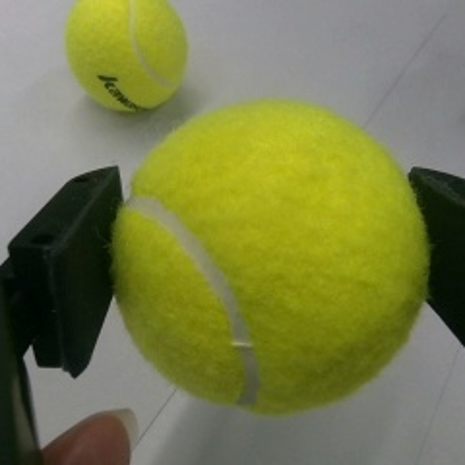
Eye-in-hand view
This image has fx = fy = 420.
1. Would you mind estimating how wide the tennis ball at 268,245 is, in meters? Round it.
0.07 m
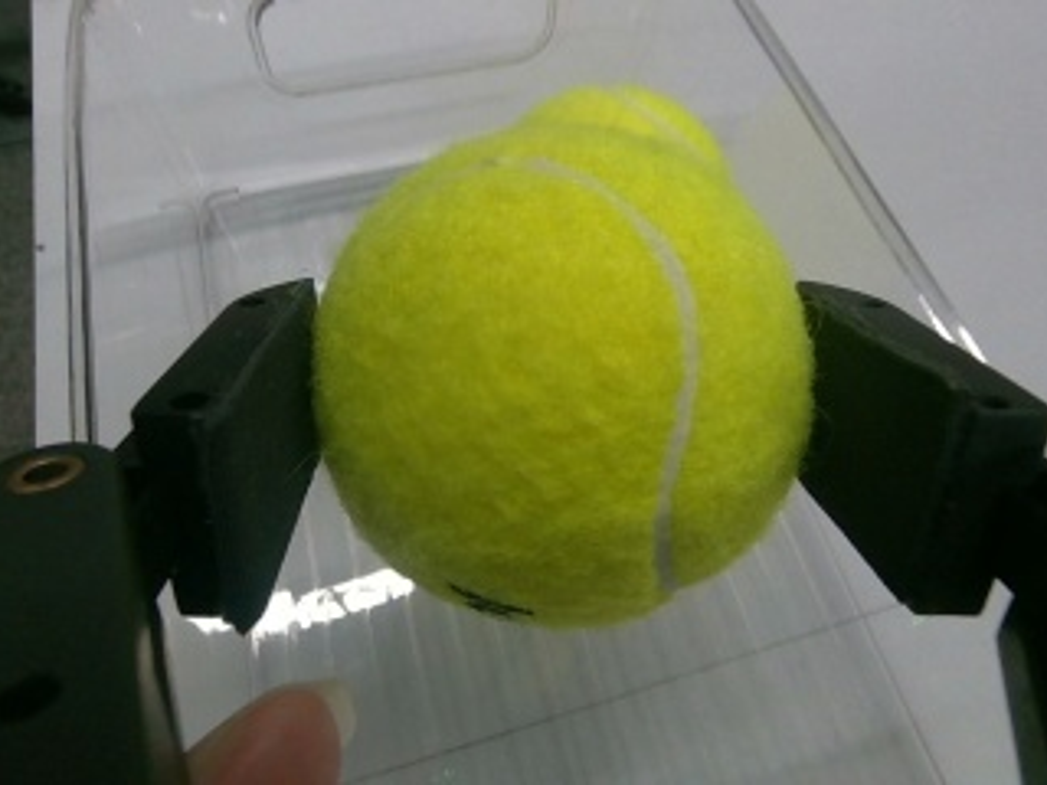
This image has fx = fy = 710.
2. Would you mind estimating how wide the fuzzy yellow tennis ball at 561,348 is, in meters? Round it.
0.07 m
